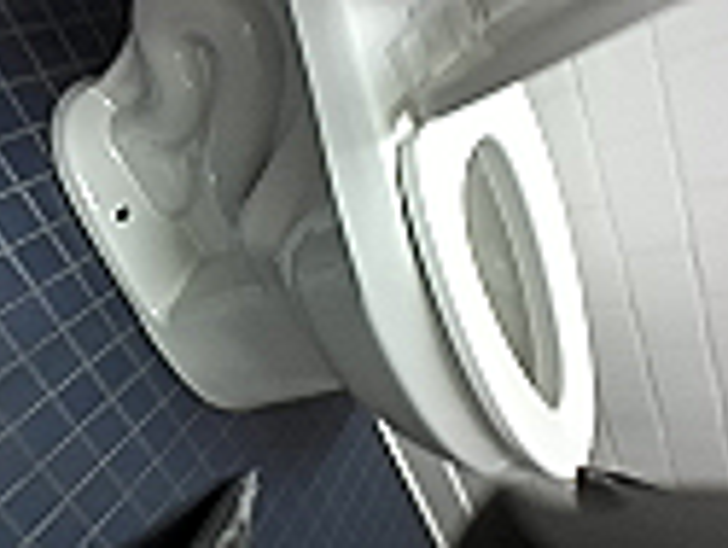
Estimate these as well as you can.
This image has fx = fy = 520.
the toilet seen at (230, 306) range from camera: 25 in
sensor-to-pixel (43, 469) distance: 21 in
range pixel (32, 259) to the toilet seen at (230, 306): 9 in
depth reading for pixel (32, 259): 22 in
